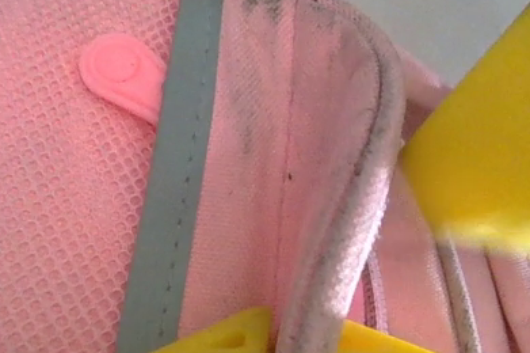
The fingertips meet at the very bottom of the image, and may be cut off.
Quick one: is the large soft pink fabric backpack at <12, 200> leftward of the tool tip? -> yes
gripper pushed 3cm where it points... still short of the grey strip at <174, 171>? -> no
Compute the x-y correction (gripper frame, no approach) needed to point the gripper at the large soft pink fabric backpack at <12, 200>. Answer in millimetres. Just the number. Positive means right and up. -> (-49, 23)
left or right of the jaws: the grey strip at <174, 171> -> left
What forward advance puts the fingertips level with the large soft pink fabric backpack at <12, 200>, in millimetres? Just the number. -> 9
